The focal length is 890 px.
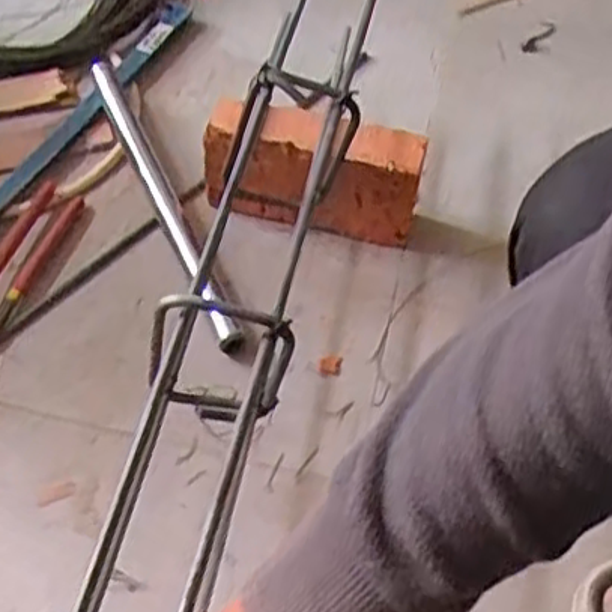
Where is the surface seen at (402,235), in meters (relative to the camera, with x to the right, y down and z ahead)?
(0.084, -0.062, 0.786)

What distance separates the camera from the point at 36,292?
0.749m

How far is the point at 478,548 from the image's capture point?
0.926ft

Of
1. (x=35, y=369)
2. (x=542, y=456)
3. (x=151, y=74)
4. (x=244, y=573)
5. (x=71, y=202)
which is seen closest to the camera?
(x=542, y=456)

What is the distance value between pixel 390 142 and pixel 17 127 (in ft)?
1.235

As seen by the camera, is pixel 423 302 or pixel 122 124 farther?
pixel 122 124

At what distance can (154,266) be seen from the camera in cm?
77.1

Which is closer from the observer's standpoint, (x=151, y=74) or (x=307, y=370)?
(x=307, y=370)

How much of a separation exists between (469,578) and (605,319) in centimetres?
9.1

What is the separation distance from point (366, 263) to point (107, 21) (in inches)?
16.79

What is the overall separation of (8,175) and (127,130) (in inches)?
4.79

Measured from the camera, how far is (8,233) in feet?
2.579

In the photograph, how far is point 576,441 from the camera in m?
0.267

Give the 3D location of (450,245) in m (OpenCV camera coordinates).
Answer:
(0.128, -0.054, 0.803)

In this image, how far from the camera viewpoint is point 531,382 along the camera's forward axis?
0.276m

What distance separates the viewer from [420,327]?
0.755 meters

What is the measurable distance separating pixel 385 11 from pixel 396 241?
33.1 centimetres

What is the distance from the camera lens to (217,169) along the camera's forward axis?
0.765 m

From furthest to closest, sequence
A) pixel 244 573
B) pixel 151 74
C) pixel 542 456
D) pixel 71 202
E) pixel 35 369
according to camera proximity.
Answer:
pixel 151 74 > pixel 71 202 > pixel 35 369 > pixel 244 573 > pixel 542 456

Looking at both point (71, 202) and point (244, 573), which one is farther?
point (71, 202)

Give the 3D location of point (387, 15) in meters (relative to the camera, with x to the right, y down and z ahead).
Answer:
(0.088, -0.317, 0.976)

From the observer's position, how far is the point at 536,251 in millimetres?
371

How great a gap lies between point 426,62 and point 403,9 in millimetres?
75
